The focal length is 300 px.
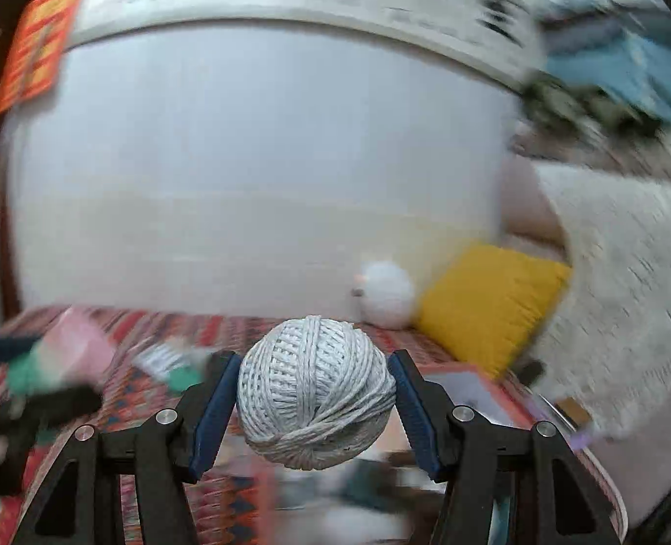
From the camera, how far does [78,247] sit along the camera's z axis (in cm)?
66.3

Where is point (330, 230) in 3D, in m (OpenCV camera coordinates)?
(-0.013, -0.116, 0.826)

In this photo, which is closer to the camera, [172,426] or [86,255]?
[172,426]

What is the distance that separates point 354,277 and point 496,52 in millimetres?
1003

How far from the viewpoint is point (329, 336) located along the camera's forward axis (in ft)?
0.34

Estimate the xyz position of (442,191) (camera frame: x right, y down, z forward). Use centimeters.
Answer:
(33.4, -25.2, 86.8)

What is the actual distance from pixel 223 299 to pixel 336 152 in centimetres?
51.6

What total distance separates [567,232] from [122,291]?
4.082 feet

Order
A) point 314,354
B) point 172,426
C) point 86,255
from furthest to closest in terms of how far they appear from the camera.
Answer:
1. point 86,255
2. point 314,354
3. point 172,426

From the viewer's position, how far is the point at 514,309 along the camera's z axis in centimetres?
63.7

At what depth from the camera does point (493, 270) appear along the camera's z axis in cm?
74.9

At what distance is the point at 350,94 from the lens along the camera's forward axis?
0.73m

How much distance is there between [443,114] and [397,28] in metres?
0.32

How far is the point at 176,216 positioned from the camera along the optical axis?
722 millimetres

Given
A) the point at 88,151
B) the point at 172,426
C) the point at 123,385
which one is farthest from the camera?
the point at 88,151

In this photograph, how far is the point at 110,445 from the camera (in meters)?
0.05

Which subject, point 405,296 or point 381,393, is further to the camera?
point 405,296

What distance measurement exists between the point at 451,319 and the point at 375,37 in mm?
847

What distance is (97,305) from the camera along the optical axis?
0.66m

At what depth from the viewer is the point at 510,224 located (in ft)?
2.90

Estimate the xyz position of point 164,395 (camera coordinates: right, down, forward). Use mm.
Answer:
(-291, 210, 423)

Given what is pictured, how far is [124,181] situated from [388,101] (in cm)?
78.3

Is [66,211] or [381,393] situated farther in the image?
[66,211]
